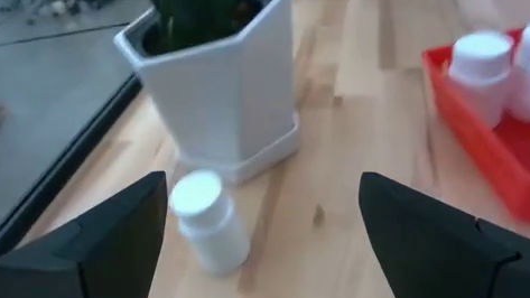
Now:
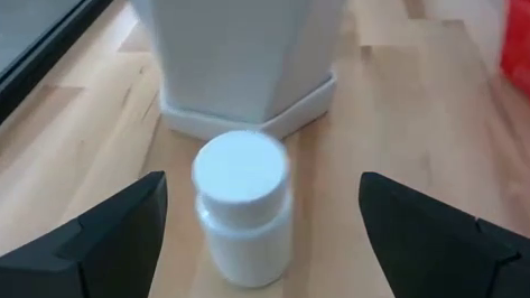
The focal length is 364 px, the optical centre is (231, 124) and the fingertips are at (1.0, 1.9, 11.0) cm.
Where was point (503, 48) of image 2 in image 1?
[434, 96]
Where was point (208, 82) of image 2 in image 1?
[198, 138]
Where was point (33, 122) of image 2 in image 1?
[94, 171]
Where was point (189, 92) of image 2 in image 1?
[191, 145]
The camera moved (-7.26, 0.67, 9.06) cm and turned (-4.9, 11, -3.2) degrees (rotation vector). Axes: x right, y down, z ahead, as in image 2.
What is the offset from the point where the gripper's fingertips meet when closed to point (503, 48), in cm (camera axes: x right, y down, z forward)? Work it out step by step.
Same point in image 1: (434, 96)
Lens distortion: small
With the camera's turn undone = (434, 96) rotated by (4.9, -11, 3.2) degrees = (354, 77)
Shift in x = 354 - 503 = -149 px
Pixels from centre = 354 - 231 = 123 px
Depth = (focal length * move right - pixels from centre * move ahead) / shift = (364 * (-7.26) - 123 * 9.06) / (-149) = (-2642.64 - 1114.38) / (-149) = -3757.02 / (-149) = 25.2 cm
Right of the camera ~ 19.1 cm
Down from the camera ~ -5.3 cm
Offset = (right, down, depth) - fingertips = (19.1, -5.3, 25.2) - (1.0, 1.9, 11.0) = (18.1, -7.2, 14.2) cm
Between the fingers? no
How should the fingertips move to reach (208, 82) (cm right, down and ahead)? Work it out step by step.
Same point in image 1: (198, 138)
Lens distortion: small
With the camera's turn undone = (198, 138) rotated by (4.9, -11, 3.2) degrees = (125, 103)
Shift in x = 125 - 208 = -83 px
Pixels from centre = 125 - 231 = -106 px
Depth = (focal length * move right - pixels from centre * move ahead) / shift = (364 * (-7.26) - (-106) * 9.06) / (-83) = (-2642.64 - (-960.36)) / (-83) = -1682.28 / (-83) = 20.3 cm
Right of the camera = (x - centre x) * depth / focal length = (208 - 231) * 20.3 / 364 = -1.3 cm
Down from the camera = (y - centre y) * depth / focal length = (82 - 124) * 20.3 / 364 = -2.3 cm
Offset = (right, down, depth) - fingertips = (-1.3, -2.3, 20.3) - (1.0, 1.9, 11.0) = (-2.3, -4.2, 9.3) cm
Between the fingers? no
